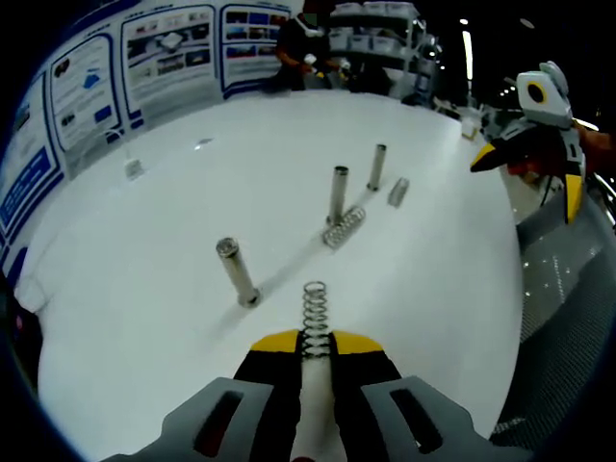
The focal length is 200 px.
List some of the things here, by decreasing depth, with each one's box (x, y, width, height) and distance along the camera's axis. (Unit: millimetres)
1. metal cylindrical pin: [367, 144, 20, 48], 234 mm
2. metal cylindrical pin: [327, 166, 21, 59], 155 mm
3. metal cylindrical pin: [216, 238, 44, 69], 94 mm

